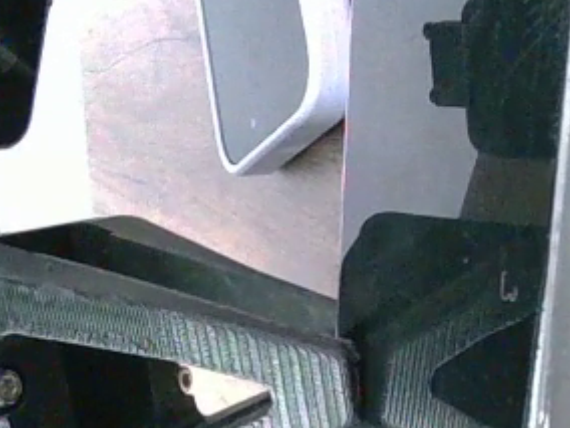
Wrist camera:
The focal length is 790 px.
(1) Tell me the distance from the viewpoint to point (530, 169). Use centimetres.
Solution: approx. 8.6 cm
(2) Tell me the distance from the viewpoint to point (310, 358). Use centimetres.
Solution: approx. 13.3 cm
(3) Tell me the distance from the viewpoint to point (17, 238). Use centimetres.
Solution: approx. 17.2 cm
